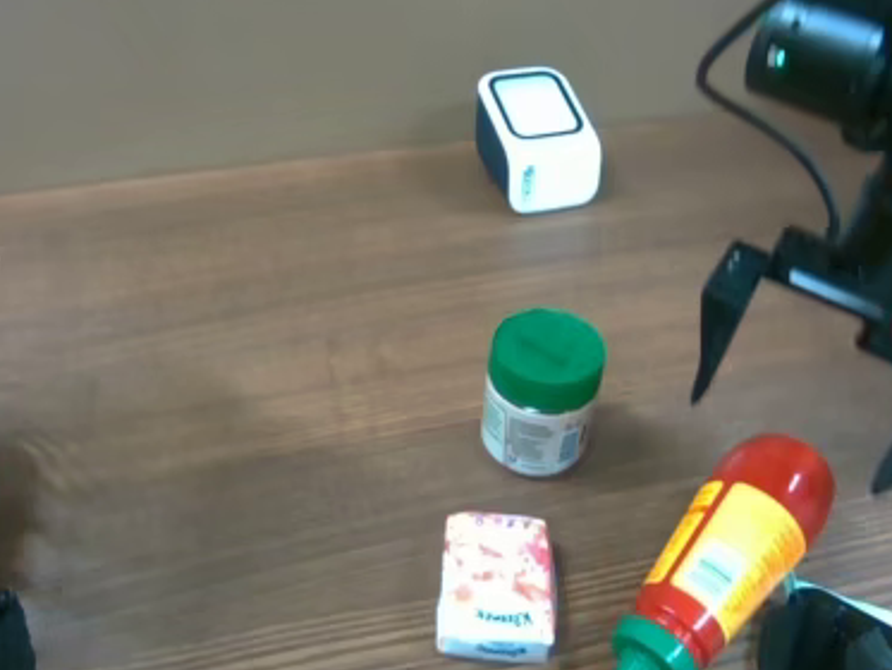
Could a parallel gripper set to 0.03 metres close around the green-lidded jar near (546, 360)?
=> nope
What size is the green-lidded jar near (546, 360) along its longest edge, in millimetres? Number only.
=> 100
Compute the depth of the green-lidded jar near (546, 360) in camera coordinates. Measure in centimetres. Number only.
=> 43.9
